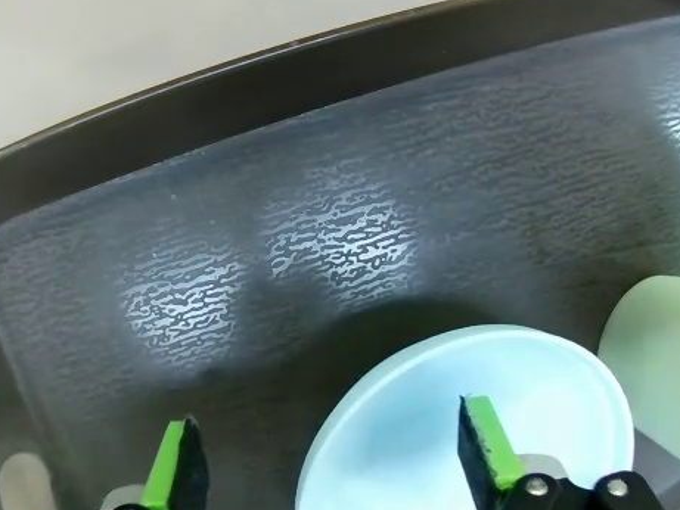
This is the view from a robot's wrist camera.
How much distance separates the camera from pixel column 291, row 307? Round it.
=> Its depth is about 7 in.
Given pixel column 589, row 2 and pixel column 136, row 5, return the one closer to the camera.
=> That's pixel column 136, row 5.
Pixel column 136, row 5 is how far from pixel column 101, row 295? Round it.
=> Roughly 4 in.
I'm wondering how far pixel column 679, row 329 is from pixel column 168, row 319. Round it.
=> 7 in
